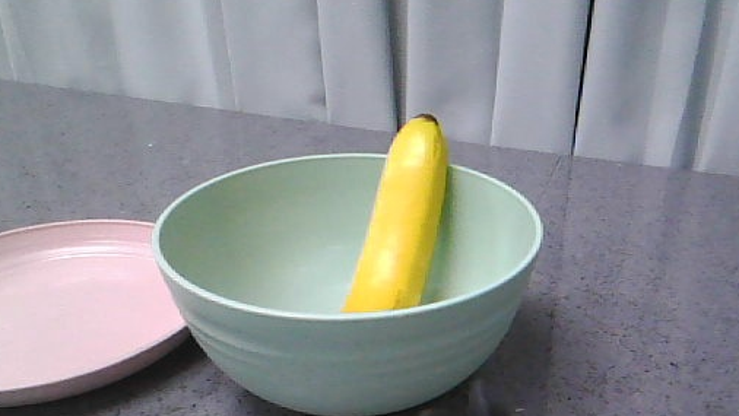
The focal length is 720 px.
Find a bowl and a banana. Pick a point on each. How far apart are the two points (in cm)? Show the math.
Bowl: pixel (257, 247), depth ≈ 44.3 cm
Banana: pixel (393, 264), depth ≈ 40.5 cm
Offset across the image ≈ 8.7 cm
Depth offset = 44.3 - 40.5 = 3.8 cm
Straight-line distance = √(offset across the image² + depth offset²) = √(8.7² + 3.8²) = 9.5 cm
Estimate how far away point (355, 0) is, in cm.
75.0
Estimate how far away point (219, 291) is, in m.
0.408
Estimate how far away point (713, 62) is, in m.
0.703
